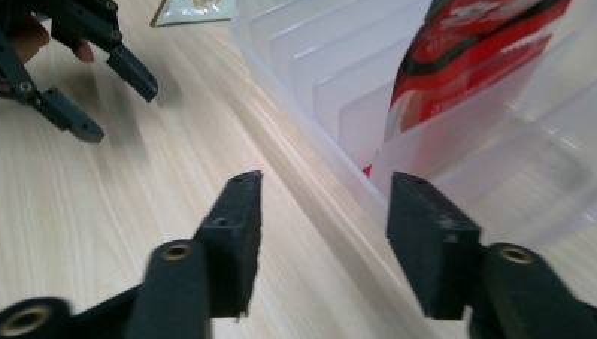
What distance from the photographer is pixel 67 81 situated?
303 millimetres

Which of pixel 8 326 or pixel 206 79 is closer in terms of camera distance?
pixel 8 326

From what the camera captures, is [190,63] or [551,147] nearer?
[551,147]

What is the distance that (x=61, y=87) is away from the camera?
0.979 feet

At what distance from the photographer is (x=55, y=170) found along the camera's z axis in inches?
9.46

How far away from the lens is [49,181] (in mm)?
235

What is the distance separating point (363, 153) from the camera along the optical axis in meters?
0.190

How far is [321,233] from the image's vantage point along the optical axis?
18.7 cm

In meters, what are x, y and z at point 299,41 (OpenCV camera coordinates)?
(0.000, -0.080, 0.202)

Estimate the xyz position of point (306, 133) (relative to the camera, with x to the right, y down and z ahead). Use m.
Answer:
(0.005, -0.022, 0.203)

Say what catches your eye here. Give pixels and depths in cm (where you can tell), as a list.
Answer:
- red packet (478, 53)
- bin wall (314, 88): 16.5 cm

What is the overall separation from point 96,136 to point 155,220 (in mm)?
68

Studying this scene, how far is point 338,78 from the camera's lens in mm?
169

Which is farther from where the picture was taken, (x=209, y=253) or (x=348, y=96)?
(x=348, y=96)

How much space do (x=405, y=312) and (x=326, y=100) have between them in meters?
0.114

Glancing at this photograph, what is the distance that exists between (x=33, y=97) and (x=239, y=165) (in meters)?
0.130

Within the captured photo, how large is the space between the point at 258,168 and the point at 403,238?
0.141m

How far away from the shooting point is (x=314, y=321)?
161mm
